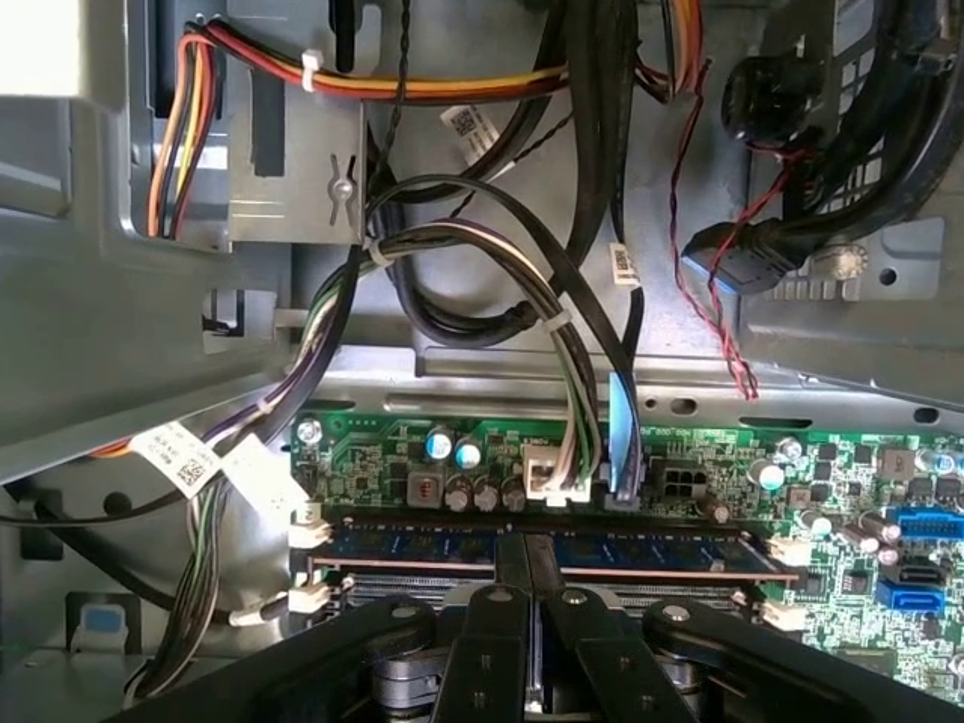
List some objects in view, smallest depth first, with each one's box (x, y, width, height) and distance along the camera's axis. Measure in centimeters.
1. multicolored wire bundle: [634, 0, 69, 104], 14.1 cm
2. black cable: [371, 175, 271, 325], 15.6 cm
3. white cable label: [130, 422, 91, 77], 16.5 cm
4. white cable label: [221, 434, 88, 89], 16.8 cm
5. black cable: [157, 45, 42, 193], 18.0 cm
6. white cable label: [610, 243, 32, 45], 18.2 cm
7. white cable label: [440, 105, 75, 73], 18.4 cm
8. green motherboard: [291, 410, 673, 295], 18.9 cm
9. blue SATA port: [875, 580, 71, 36], 19.3 cm
10. blue SATA port: [893, 508, 71, 33], 19.4 cm
11. black cable: [0, 491, 185, 39], 20.3 cm

